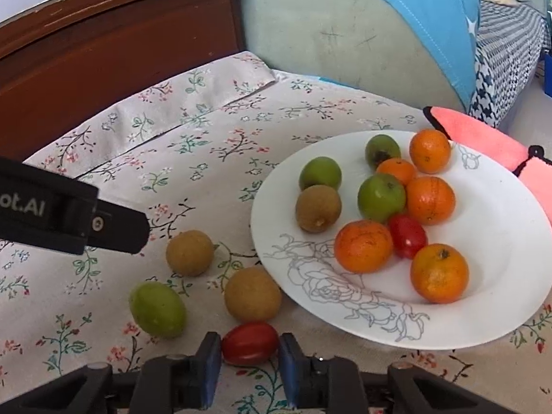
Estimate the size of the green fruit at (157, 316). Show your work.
Real size ~ 2.8 cm
Endpoints: (157, 282), (157, 336)
Size in the image = 336 - 282 = 54 px
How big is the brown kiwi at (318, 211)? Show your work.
Real size ~ 2.9 cm
Endpoints: (318, 184), (318, 232)
Size in the image = 232 - 184 = 48 px
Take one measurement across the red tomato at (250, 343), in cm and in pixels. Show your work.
Real size ~ 1.9 cm
Endpoints: (250, 322), (250, 365)
Size in the image = 365 - 322 = 43 px
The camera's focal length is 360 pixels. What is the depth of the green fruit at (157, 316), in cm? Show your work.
Distance from the camera = focal length * real size / size in the image = 360 * 2.8 / 54 = 18.7 cm
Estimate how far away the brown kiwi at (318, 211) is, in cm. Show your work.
Distance from the camera = focal length * real size / size in the image = 360 * 2.9 / 48 = 21.8 cm
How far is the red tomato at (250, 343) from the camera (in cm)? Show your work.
Distance from the camera = focal length * real size / size in the image = 360 * 1.9 / 43 = 15.9 cm
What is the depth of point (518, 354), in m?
0.145
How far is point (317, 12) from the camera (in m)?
0.354
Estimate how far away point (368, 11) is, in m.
0.309
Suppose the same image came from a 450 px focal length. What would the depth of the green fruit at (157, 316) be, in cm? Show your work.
Distance from the camera = focal length * real size / size in the image = 450 * 2.8 / 54 = 23.3 cm
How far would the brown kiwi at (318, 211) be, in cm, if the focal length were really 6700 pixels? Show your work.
Distance from the camera = focal length * real size / size in the image = 6700 * 2.9 / 48 = 404.8 cm
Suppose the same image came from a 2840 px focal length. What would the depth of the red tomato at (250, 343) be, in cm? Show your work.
Distance from the camera = focal length * real size / size in the image = 2840 * 1.9 / 43 = 125.5 cm
